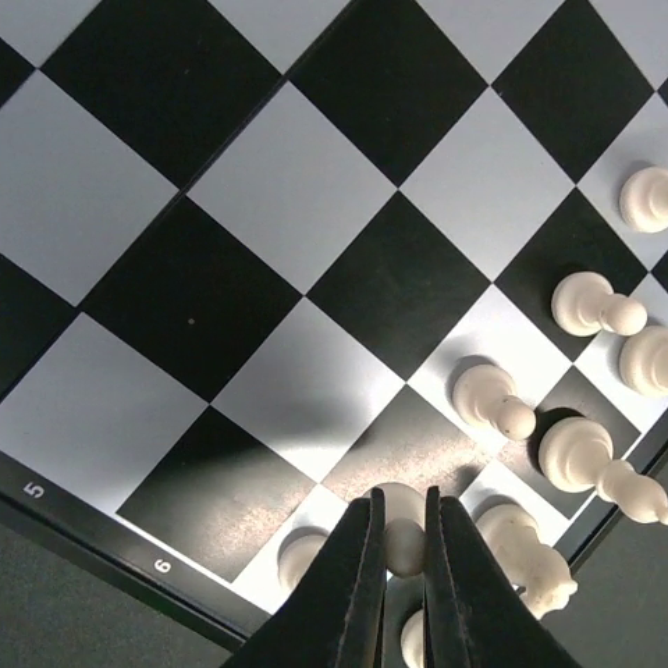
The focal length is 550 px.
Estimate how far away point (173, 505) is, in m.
0.121
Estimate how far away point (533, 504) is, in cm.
14.5
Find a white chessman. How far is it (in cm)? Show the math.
Position in the image: (576, 459)
Edge pixels: (551, 428), (645, 523)
Span in pixels = √((645 − 551)² + (523 − 428)²) = 134 px
Physical span ≈ 3.2 cm
Depth = focal length × physical span ÷ span in pixels = 550 × 3.2 ÷ 134 = 13.1 cm
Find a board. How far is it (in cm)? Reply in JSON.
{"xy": [249, 223], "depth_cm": 11.4}
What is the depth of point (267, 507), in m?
0.127
